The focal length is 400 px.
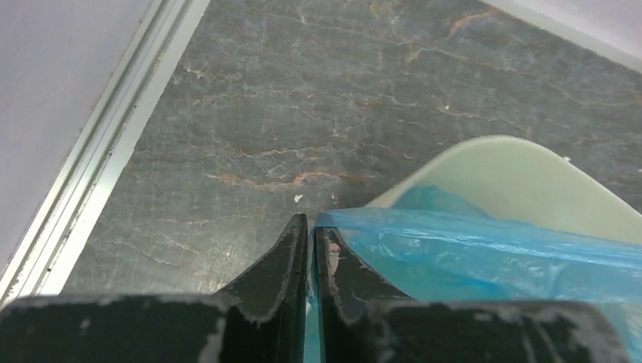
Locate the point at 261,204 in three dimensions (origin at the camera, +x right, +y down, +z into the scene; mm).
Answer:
(-64, 24, 432)

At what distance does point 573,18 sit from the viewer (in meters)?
0.50

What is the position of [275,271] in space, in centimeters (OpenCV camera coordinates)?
(-1.0, 2.1, 9.2)

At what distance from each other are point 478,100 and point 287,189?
251mm

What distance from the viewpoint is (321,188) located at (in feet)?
1.45

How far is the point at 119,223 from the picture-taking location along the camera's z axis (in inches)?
16.28

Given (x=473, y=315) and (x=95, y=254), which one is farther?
(x=95, y=254)

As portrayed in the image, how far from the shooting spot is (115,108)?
17.74 inches

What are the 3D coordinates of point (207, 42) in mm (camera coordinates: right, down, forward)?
(-129, -159, 451)

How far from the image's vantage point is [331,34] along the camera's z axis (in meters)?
0.47

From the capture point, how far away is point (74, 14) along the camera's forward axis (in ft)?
1.24

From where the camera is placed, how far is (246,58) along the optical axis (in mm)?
453

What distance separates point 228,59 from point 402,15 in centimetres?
21.6

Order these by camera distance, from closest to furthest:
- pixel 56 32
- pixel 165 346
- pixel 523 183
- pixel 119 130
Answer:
pixel 165 346 → pixel 523 183 → pixel 56 32 → pixel 119 130

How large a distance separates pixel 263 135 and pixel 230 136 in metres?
0.04

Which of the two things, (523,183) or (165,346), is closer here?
(165,346)

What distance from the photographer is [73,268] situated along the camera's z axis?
1.323 ft

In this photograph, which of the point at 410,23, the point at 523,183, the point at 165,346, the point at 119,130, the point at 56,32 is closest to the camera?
the point at 165,346

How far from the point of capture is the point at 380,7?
1.576ft

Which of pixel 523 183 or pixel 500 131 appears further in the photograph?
pixel 500 131

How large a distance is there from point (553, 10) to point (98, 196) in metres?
0.58

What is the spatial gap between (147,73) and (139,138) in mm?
81

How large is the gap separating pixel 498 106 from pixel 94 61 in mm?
468
